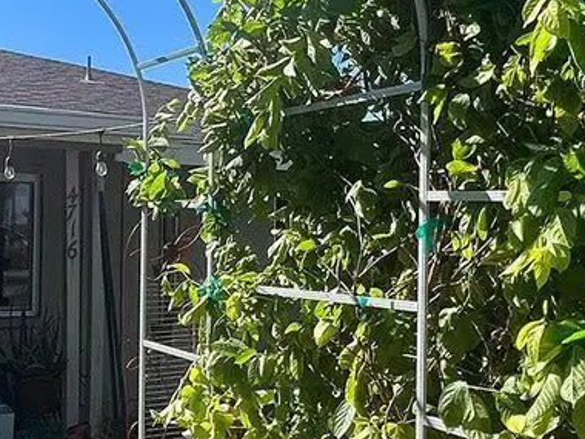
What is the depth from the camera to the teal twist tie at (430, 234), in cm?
239.1
